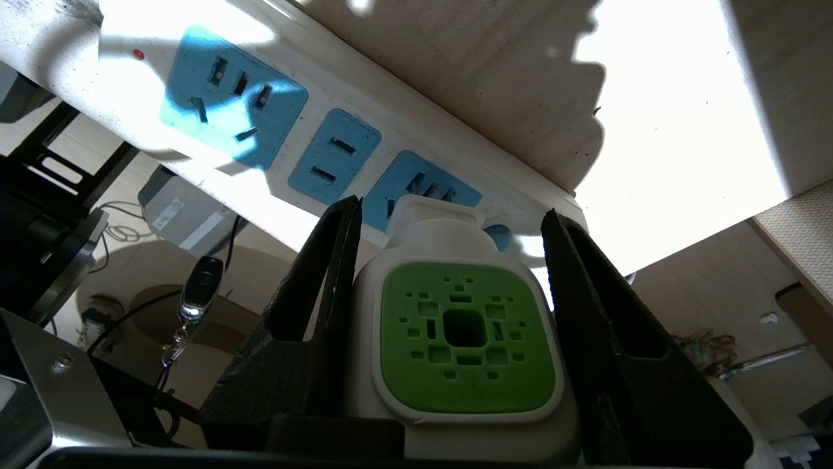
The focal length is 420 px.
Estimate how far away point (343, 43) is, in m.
0.155
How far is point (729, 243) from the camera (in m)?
1.233
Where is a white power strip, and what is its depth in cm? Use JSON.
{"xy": [348, 85], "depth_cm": 14.6}
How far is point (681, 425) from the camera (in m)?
0.063
